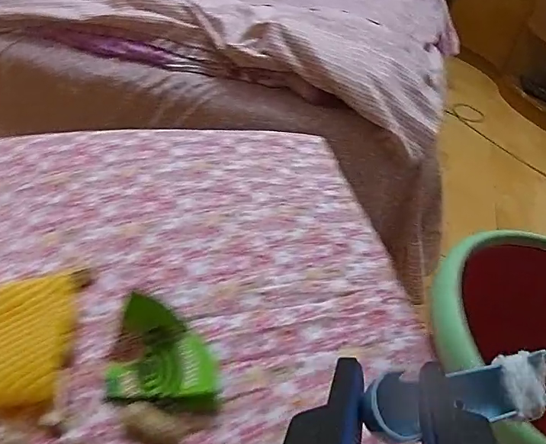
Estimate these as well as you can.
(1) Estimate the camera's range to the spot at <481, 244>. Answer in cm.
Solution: 34.9
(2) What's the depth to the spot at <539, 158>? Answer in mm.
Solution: 1896
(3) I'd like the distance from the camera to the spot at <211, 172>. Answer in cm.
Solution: 39.8
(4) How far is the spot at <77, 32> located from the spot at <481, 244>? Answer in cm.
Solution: 85.6
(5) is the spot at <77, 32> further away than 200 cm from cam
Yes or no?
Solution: No
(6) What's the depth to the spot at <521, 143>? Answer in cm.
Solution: 197.5
